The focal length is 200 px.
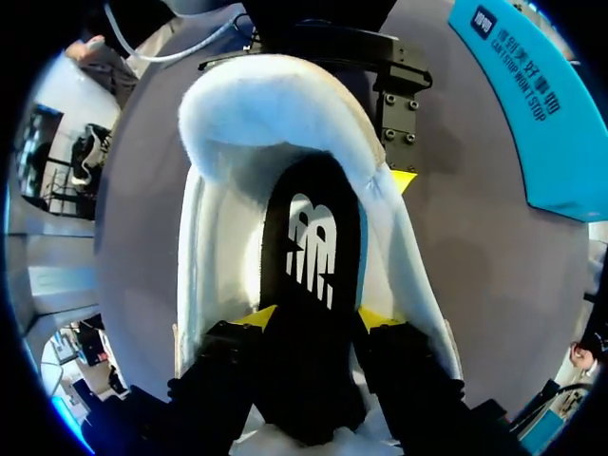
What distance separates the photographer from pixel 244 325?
7.9cm

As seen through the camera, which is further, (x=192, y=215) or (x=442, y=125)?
(x=442, y=125)

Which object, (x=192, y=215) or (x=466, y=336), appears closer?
(x=192, y=215)

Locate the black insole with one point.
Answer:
(309, 247)

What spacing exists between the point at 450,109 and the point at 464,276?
0.158m

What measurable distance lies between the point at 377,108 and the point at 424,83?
32 mm

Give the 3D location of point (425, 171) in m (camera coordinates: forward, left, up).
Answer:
(0.138, -0.086, 0.049)

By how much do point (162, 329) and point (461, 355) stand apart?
0.313 metres

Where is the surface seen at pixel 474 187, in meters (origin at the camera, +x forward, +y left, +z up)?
(0.132, -0.137, 0.040)

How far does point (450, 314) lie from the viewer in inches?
5.09

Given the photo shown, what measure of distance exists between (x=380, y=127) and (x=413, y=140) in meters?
0.019

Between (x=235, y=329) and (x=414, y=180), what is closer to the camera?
(x=235, y=329)

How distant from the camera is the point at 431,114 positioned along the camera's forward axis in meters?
0.138

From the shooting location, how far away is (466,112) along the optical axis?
0.440ft

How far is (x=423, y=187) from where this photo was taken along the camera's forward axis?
0.450 feet

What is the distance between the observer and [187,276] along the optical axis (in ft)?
0.205

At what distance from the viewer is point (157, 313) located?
0.159 m

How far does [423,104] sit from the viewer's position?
13.9 cm
